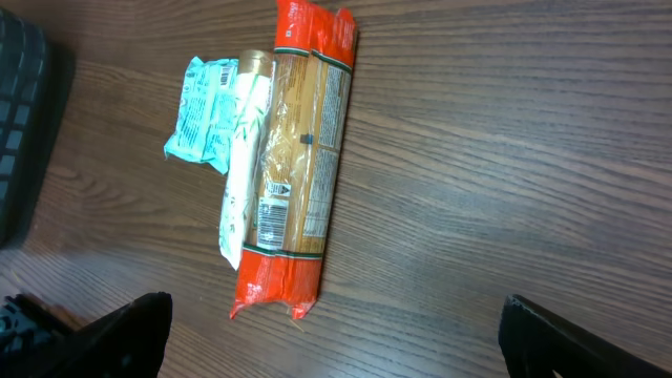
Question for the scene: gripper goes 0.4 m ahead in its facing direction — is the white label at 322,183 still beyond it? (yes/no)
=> no
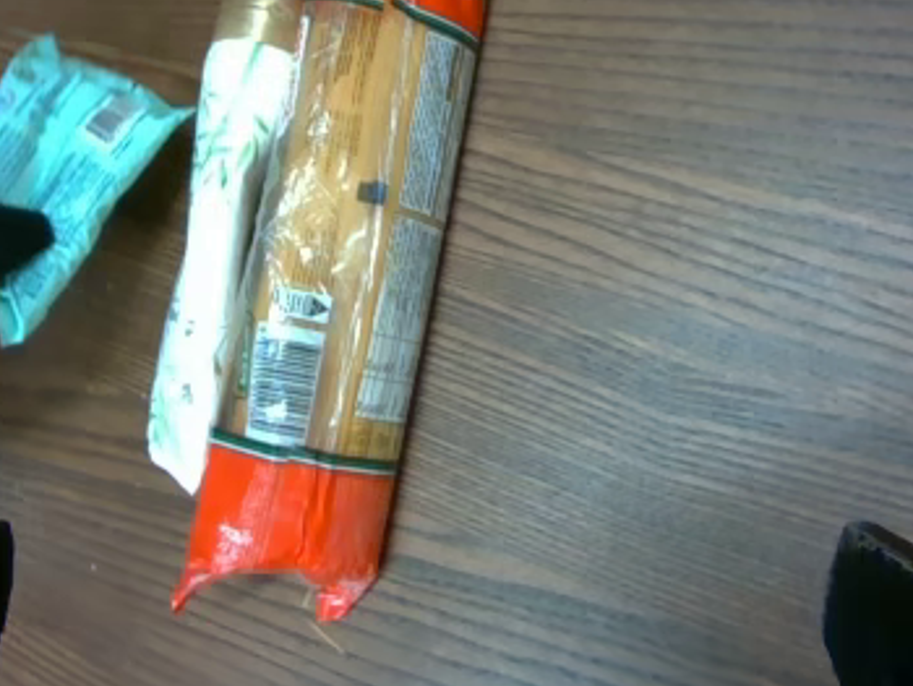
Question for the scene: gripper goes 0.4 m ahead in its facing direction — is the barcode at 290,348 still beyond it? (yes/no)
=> no
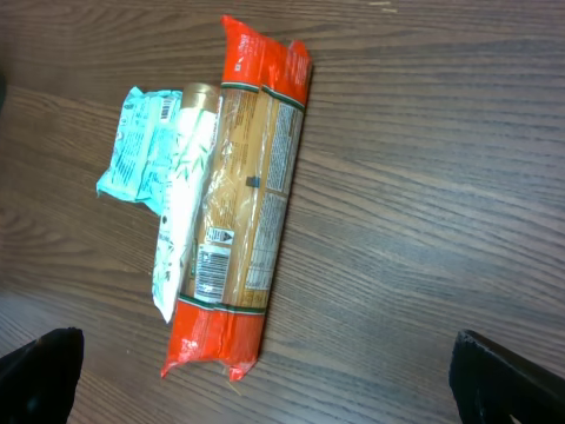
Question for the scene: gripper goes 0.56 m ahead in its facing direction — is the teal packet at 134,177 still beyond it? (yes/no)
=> no
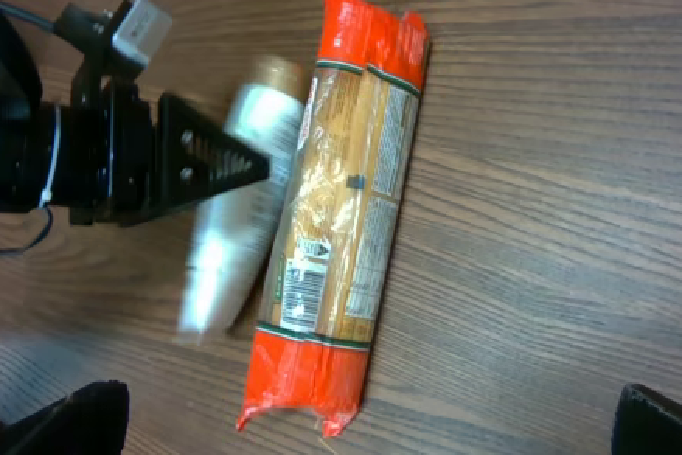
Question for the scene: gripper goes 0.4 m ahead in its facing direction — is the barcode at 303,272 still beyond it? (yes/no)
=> no
